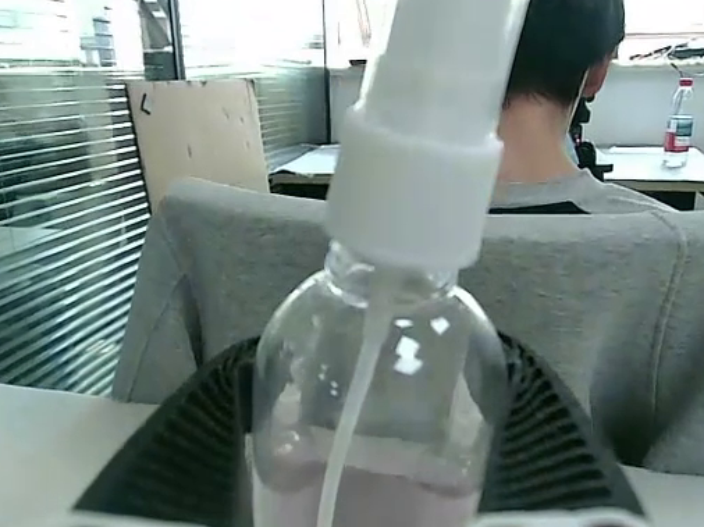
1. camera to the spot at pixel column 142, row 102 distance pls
The camera is 40.0 inches from the spot at pixel column 142, row 102.
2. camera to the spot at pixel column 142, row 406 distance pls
The camera is 21.7 inches from the spot at pixel column 142, row 406.
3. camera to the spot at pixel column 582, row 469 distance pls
The camera is 3.5 inches from the spot at pixel column 582, row 469.
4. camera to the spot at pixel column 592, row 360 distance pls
The camera is 16.9 inches from the spot at pixel column 592, row 360.
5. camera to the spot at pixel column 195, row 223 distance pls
The camera is 18.8 inches from the spot at pixel column 195, row 223.
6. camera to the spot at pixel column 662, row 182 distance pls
The camera is 60.4 inches from the spot at pixel column 662, row 182.
